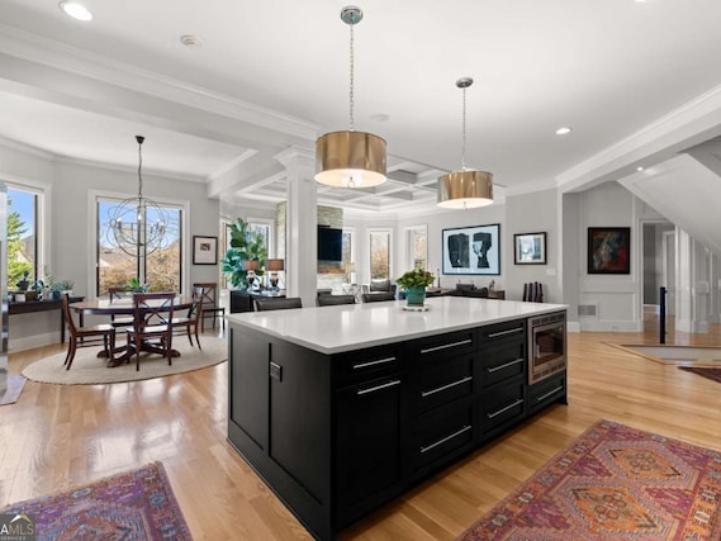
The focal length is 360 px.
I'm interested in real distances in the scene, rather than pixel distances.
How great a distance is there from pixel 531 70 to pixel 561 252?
4543mm

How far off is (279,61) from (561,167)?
527 cm

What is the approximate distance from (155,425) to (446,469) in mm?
2207

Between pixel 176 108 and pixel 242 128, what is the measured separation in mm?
651

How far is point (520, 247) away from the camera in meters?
7.56

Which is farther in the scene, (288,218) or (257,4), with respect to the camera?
(288,218)

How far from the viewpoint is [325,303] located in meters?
3.68

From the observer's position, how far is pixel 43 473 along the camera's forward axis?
2.15 meters

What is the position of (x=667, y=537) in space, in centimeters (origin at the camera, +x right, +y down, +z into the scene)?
(140, 122, 166)

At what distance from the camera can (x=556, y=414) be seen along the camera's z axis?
3067 mm

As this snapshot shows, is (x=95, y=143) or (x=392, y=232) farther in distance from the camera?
(x=392, y=232)

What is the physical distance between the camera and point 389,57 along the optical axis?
2.99 meters

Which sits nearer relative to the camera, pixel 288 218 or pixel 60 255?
pixel 288 218

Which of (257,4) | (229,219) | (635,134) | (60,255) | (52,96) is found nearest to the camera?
(257,4)

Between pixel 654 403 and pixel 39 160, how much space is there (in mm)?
8486

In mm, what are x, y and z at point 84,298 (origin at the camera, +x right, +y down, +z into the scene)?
(-4610, 464, 6064)

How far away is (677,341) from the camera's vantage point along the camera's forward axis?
236 inches

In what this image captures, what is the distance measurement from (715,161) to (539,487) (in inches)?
198

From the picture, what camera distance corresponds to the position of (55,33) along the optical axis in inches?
105

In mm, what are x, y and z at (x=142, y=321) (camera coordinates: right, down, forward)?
(-2647, 615, 4414)

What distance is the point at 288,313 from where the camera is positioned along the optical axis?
2.78 m

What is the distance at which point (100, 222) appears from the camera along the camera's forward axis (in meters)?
6.37

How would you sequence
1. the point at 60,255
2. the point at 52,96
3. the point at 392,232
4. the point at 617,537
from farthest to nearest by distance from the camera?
the point at 392,232, the point at 60,255, the point at 52,96, the point at 617,537
